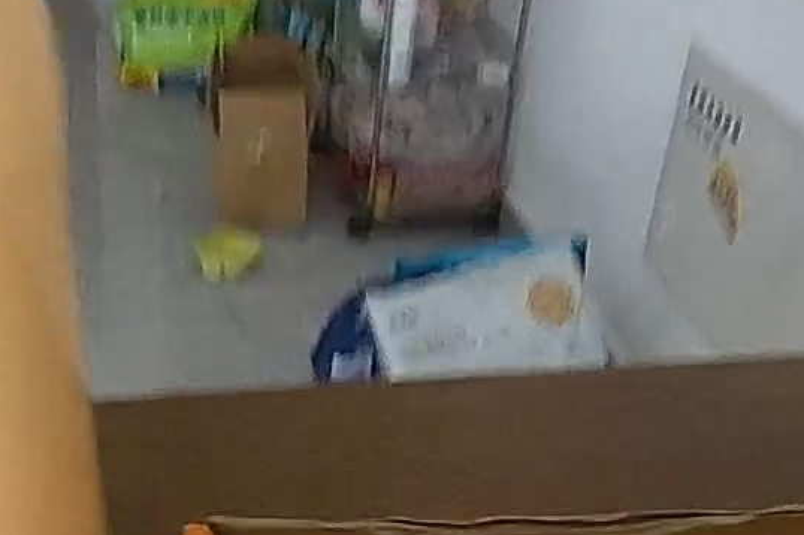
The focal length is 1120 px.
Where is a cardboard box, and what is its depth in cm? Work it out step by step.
Pixel: (259, 79)
Endpoints: (215, 133), (308, 133)
Span in the image = 308 - 215 = 93 px
Actual span ~ 16.3 cm
Distance from the camera = focal length * actual span / span in the image = 1120 * 16.3 / 93 = 196.3 cm
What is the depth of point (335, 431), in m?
0.415
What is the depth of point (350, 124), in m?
2.036
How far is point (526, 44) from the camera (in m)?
1.865
